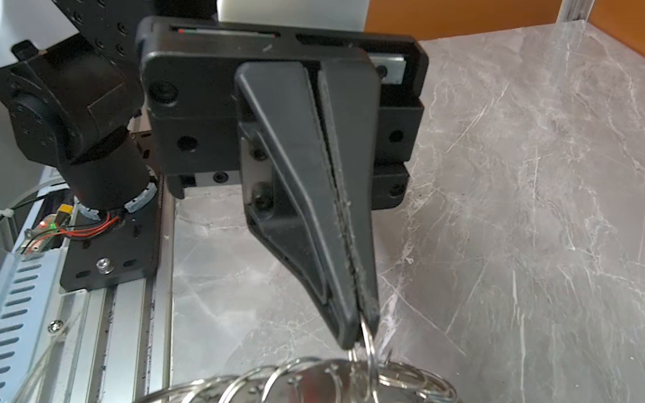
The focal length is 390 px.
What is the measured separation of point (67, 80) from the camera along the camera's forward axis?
1.002 ft

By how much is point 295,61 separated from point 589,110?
50.7 cm

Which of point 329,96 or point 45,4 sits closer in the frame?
point 329,96

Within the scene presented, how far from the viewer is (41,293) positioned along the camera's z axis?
0.356 metres

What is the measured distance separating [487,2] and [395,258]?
0.556 meters

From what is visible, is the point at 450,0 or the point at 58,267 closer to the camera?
the point at 58,267

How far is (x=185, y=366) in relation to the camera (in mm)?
297

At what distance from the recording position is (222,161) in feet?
0.516

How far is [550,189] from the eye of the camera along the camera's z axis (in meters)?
0.380

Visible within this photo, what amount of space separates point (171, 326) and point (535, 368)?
0.904ft

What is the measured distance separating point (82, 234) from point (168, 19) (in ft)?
0.983

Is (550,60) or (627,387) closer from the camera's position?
(627,387)

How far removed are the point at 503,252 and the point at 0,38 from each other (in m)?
0.391

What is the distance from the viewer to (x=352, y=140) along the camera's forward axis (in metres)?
0.120

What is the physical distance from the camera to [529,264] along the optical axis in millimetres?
320

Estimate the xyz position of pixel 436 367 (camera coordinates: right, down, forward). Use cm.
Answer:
(8.4, 11.3, 27.0)

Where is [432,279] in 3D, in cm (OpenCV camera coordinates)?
(9.6, 6.2, 32.2)

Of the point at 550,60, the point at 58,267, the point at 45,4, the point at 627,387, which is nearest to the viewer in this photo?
the point at 627,387

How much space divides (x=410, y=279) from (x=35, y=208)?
14.38 inches

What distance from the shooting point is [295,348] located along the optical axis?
29.5 centimetres

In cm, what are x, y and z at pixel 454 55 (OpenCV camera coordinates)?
(21.0, -21.5, 59.6)

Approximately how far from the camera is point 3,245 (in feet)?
1.304

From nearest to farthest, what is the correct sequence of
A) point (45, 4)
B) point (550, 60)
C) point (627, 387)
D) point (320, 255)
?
1. point (320, 255)
2. point (627, 387)
3. point (45, 4)
4. point (550, 60)
